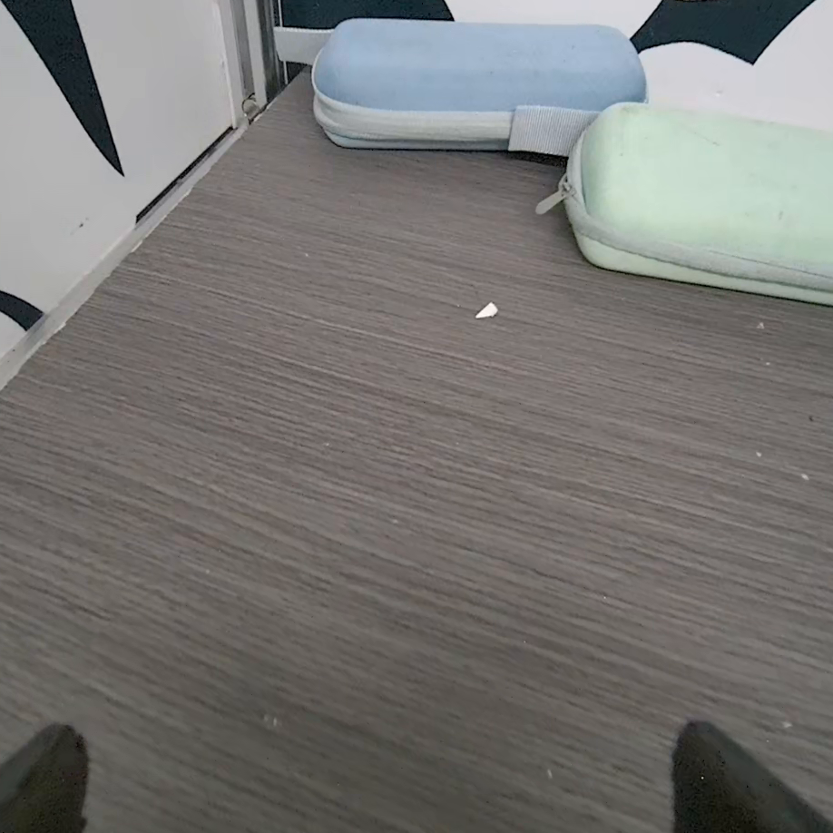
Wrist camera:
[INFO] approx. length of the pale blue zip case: 173 mm
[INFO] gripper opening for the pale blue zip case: 68 mm
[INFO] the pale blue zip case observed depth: 309 mm
